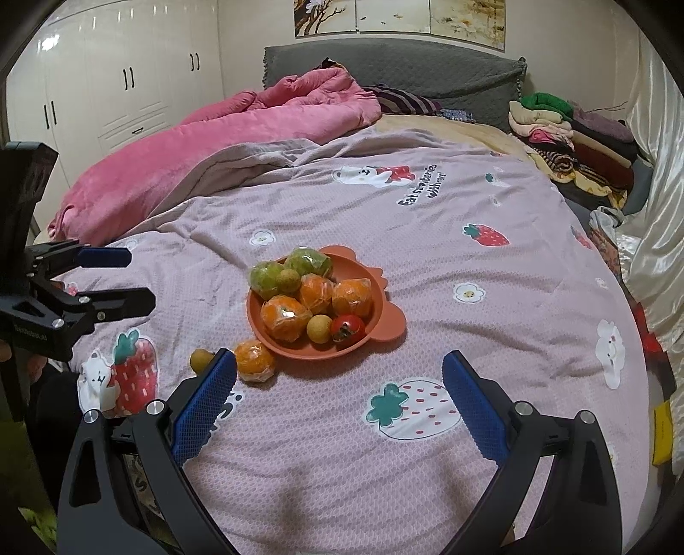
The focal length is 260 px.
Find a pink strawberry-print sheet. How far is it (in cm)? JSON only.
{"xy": [319, 463], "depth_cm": 15.5}
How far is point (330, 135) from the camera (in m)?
0.71
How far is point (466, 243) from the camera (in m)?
0.33
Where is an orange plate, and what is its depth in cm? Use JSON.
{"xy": [385, 324], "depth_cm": 22.2}
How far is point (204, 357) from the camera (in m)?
0.21
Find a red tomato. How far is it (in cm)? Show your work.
Location: (347, 330)
Opposite edges: (331, 334), (364, 326)
Size in the image = sqrt((364 - 331)**2 + (334 - 326)**2) = 34 px
True size ~ 2.9 cm
Distance from the camera = focal length * true size / size in the image = 260 * 2.9 / 34 = 22.2 cm
